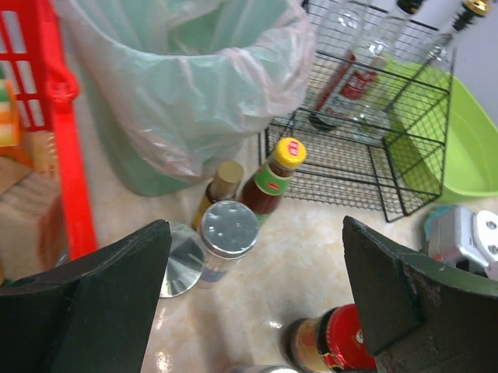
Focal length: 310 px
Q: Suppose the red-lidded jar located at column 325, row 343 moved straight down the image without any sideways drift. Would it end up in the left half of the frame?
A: No.
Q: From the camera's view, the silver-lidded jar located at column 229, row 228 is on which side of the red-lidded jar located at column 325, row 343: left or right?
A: Left.
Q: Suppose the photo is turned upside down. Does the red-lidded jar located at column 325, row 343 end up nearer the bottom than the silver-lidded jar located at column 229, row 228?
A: No.
